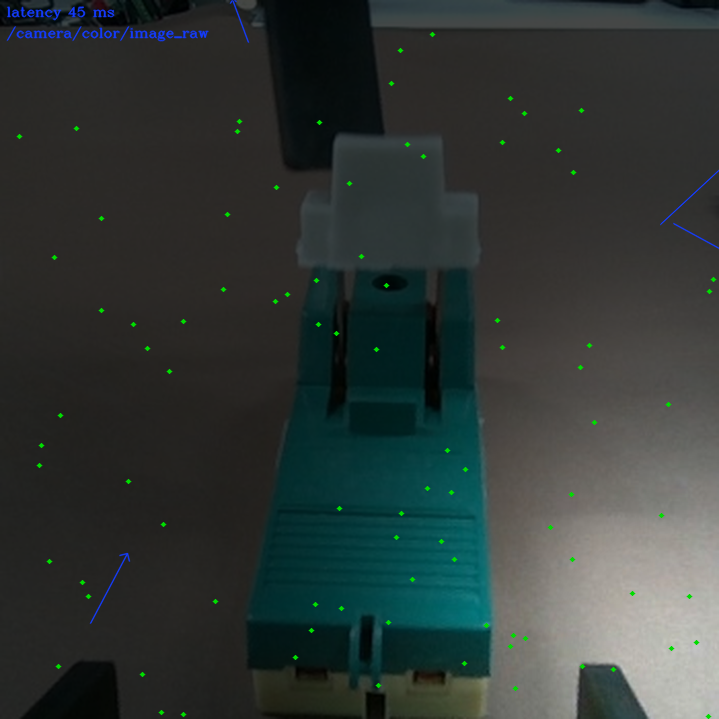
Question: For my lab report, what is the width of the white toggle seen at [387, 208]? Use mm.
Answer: Around 40 mm.

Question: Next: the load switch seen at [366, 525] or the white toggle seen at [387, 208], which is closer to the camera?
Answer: The load switch.

